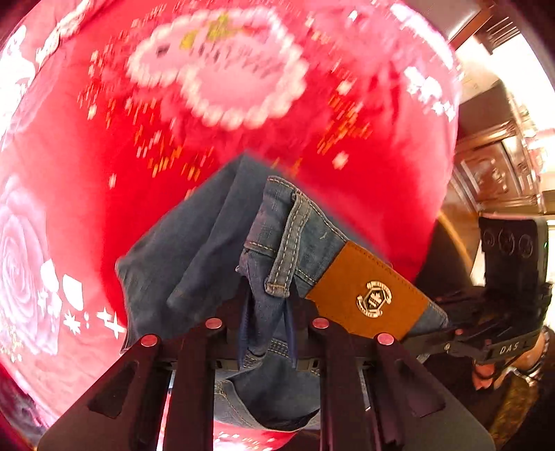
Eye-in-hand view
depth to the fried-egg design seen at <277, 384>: Fried-egg design not visible.
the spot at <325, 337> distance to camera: 3 inches.
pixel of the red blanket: <104, 145>
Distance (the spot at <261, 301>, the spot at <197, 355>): 2 inches.
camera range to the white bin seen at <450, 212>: Not in frame.
